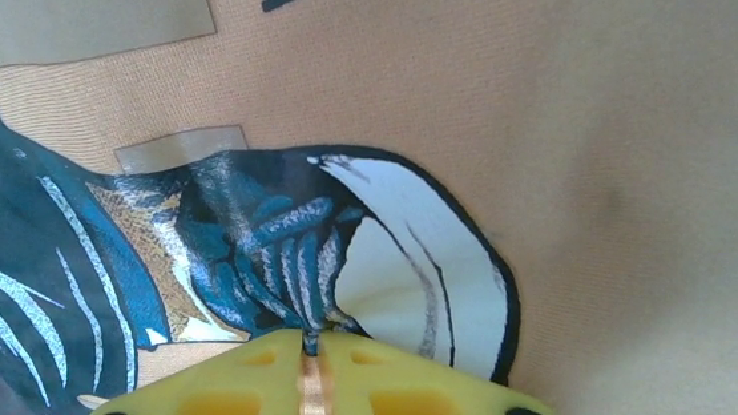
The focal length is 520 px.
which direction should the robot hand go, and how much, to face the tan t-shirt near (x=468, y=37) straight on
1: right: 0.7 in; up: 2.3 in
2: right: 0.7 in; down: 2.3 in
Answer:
1
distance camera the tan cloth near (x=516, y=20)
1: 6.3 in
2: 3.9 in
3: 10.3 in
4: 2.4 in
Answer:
4
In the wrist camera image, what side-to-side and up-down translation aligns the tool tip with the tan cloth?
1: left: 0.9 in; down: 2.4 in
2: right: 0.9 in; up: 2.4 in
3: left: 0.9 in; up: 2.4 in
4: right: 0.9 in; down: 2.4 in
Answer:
2
